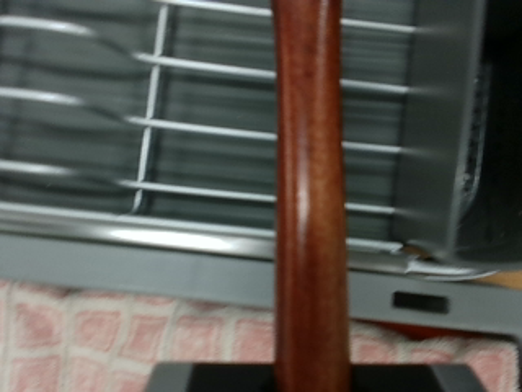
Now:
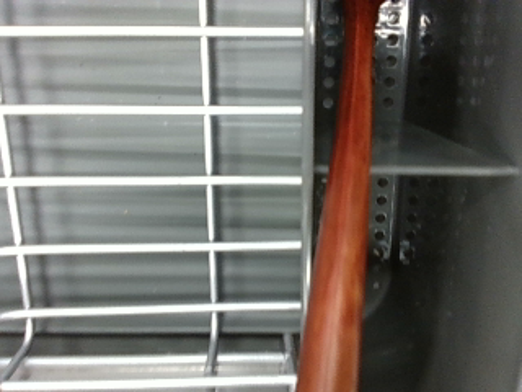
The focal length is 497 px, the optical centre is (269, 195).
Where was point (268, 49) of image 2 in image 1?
out of view
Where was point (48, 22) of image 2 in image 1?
out of view
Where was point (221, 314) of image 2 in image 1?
hidden
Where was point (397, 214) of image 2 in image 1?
[487, 124]
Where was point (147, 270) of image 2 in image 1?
[248, 173]
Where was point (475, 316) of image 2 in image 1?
out of view
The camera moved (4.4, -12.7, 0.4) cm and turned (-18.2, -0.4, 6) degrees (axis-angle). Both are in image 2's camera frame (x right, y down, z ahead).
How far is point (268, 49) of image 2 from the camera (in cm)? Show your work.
In image 1: out of view, so can't triangulate
Depth by eye ≈ 21.2 cm
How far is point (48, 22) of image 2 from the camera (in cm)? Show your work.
In image 1: out of view, so can't triangulate
Depth by eye ≈ 20.9 cm
